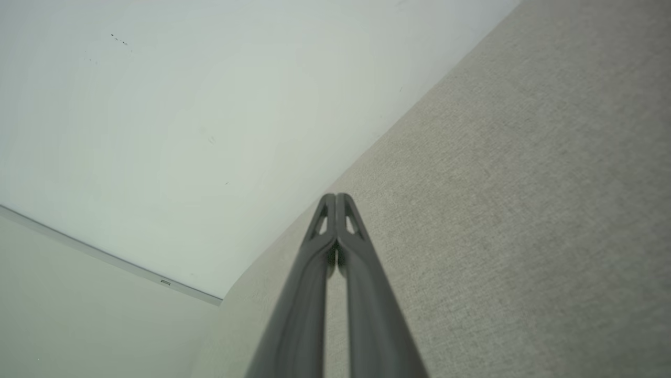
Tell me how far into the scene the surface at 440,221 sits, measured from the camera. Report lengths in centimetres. Maybe 22 centimetres.
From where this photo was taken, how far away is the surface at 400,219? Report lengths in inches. Its depth is about 10 inches.
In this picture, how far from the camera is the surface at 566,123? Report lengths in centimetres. Approximately 17 centimetres.
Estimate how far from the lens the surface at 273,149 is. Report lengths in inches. Estimated at 25 inches.
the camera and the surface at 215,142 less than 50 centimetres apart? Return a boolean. false
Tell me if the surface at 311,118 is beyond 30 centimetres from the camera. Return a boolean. true
